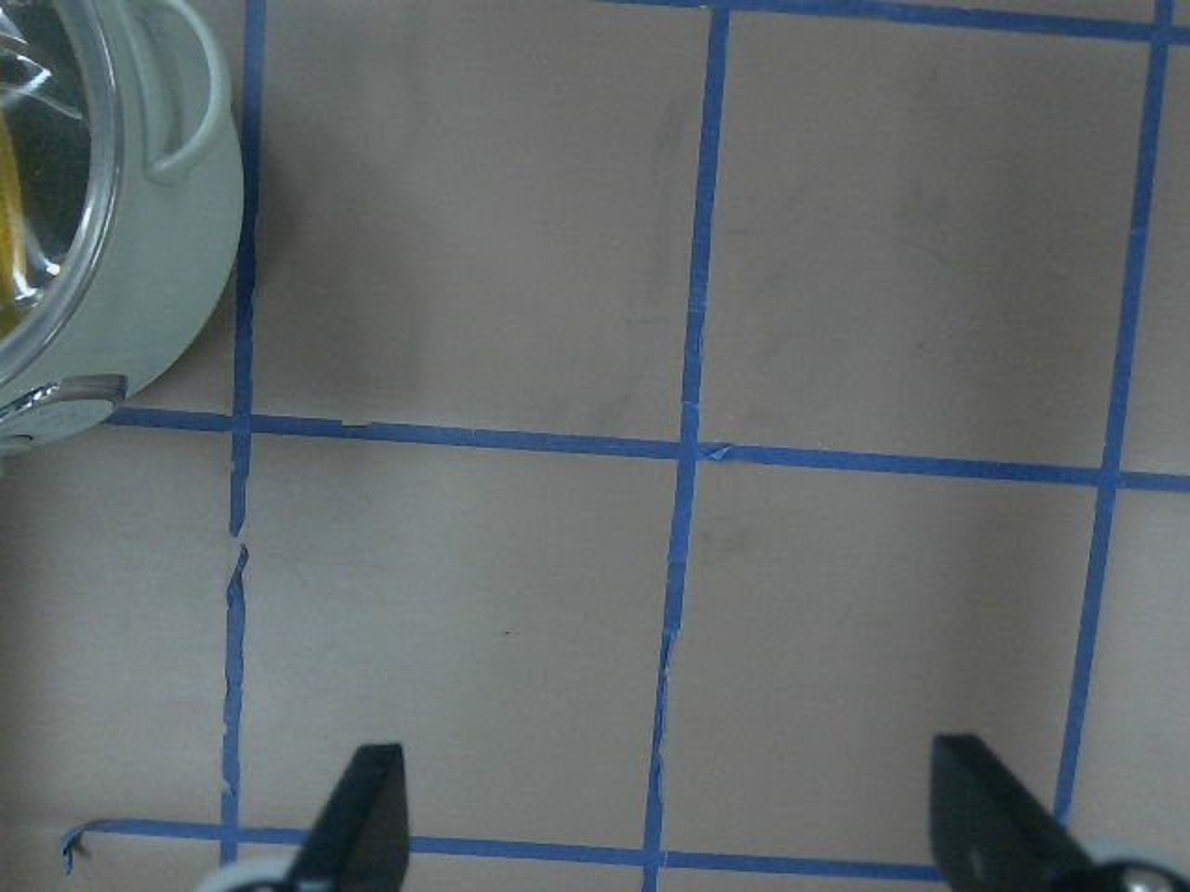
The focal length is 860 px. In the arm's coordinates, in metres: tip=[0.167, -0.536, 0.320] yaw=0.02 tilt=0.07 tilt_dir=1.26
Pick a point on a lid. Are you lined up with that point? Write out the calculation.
Lid: pixel (56, 69)
Spot straight below the gripper: (613, 527)
Gap right in the image ~ -0.264 m
Gap up in the image ~ 0.235 m
Image right, in the arm's axes = (cos(yaw), sin(yaw)) = (cos(0.02), sin(0.02)) = (1.000, 0.020)
Image up, in the arm's axes = (-sin(yaw), cos(yaw)) = (-0.020, 1.000)
Move = gap right * image right + gap up * image up = -0.264 * (1.000, 0.020) + 0.235 * (-0.020, 1.000) = (-0.269, 0.230) m
Target = tip + move = (0.167, -0.536) + (-0.269, 0.230) = (-0.102, -0.306) m
Distance to move = sqrt((-0.269)**2 + 0.230**2) = 0.354 m
Lined up (within 0.02 m)? 0.354 >= 0.02, so no
